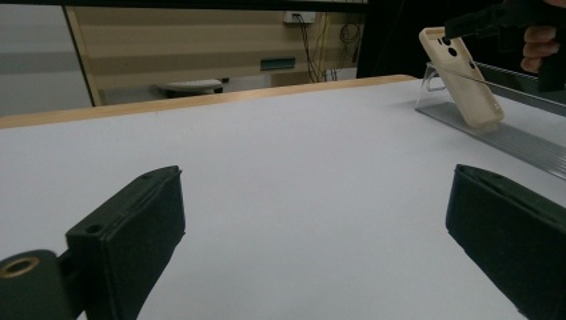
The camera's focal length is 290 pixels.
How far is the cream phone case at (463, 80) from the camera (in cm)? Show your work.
Real span: about 16.8 cm
Endpoints: (433, 28), (488, 124)
Span in the image = sqrt((488 - 433)^2 + (124 - 28)^2) = 111 px
Depth = focal length * real span / span in the image = 290 * 16.8 / 111 = 43.9 cm
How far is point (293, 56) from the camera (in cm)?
160.6
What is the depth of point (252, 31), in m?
1.430
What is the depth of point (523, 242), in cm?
6.7
